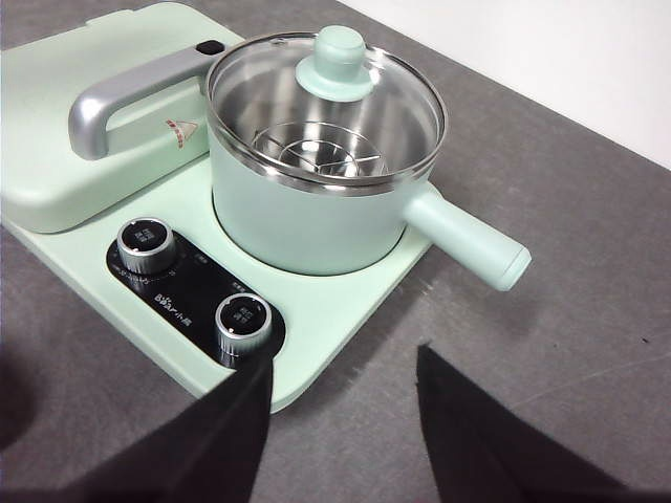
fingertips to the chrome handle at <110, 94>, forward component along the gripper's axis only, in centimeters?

21.6 centimeters.

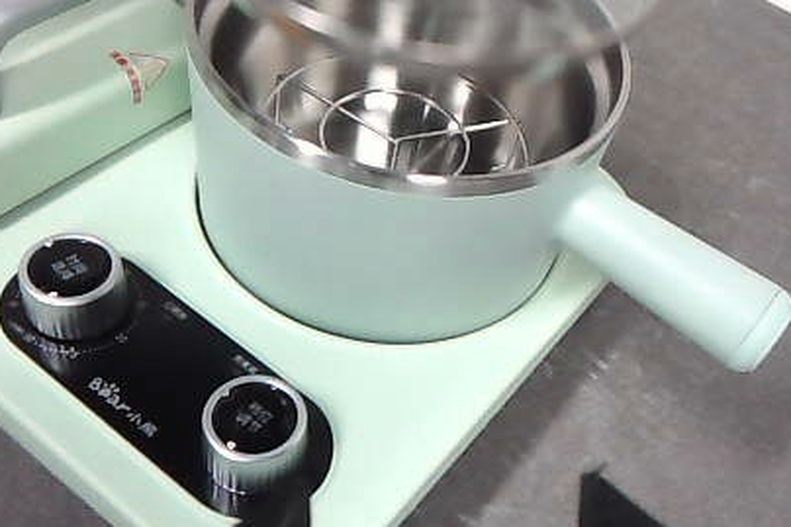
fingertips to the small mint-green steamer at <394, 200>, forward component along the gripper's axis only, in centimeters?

16.0 centimeters.

